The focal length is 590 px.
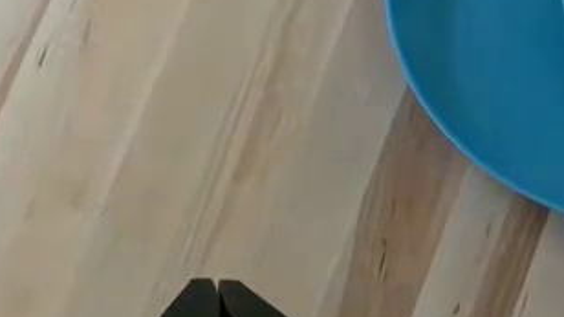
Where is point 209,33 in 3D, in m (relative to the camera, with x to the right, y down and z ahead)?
(-0.044, -0.074, 0.357)

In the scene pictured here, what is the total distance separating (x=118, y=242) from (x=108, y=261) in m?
0.012

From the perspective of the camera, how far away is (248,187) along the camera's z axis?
33.4 cm

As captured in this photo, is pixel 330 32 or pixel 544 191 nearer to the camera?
pixel 544 191

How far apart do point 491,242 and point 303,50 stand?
14.4 centimetres

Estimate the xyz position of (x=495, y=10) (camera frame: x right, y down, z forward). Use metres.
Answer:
(0.111, -0.078, 0.348)

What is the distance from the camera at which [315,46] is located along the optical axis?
0.353m

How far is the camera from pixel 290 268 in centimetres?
32.3

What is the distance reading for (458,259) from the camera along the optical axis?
32.3 centimetres

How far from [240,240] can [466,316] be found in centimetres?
12.0

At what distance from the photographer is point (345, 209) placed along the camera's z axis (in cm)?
33.0

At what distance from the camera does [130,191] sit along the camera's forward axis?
334 millimetres

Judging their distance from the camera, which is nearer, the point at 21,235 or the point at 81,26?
the point at 21,235

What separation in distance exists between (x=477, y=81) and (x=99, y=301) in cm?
23.5

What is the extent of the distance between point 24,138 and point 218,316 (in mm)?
298

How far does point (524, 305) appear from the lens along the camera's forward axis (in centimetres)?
31.6

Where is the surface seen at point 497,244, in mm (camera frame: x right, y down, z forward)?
(108, 45, 324)

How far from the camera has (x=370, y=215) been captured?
329 mm

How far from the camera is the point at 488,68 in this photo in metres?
0.339

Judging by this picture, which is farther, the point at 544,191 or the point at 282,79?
the point at 282,79

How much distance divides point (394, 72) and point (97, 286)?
20.5 centimetres
